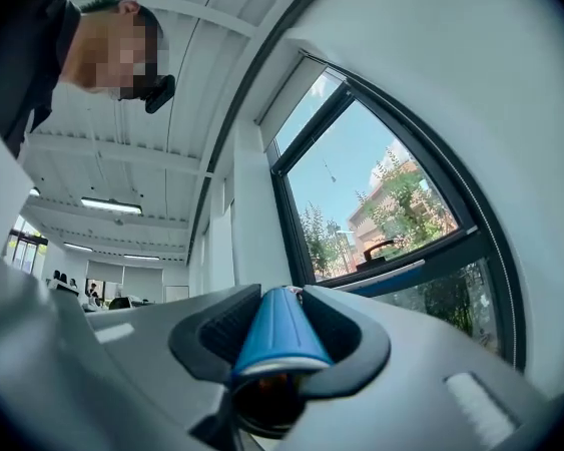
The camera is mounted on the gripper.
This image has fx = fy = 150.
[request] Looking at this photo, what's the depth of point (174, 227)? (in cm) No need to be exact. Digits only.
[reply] 303
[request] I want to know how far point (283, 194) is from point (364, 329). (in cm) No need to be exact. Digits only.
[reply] 91
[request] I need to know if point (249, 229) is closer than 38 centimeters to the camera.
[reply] No
